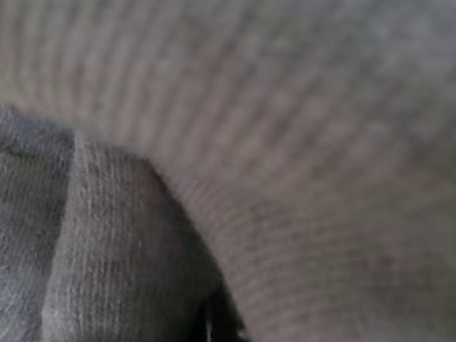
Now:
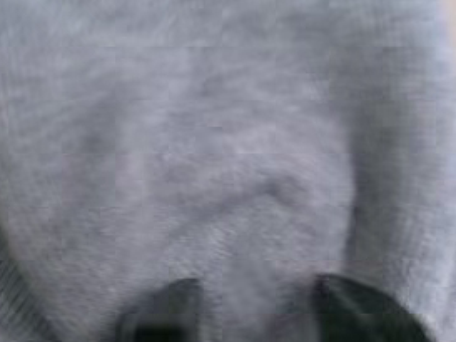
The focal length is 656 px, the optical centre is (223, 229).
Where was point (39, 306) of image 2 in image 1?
moved
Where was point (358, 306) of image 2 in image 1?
on the gripper
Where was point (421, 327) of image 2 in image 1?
on the gripper
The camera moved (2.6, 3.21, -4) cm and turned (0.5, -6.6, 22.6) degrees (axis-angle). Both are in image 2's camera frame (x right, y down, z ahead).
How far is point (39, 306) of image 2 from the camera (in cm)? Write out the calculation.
In image 1: it moved, so can't triangulate
Estimated depth ≈ 9.6 cm
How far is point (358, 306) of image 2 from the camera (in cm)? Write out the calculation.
In image 1: it moves with the camera, so can't triangulate
Estimated depth ≈ 8.4 cm
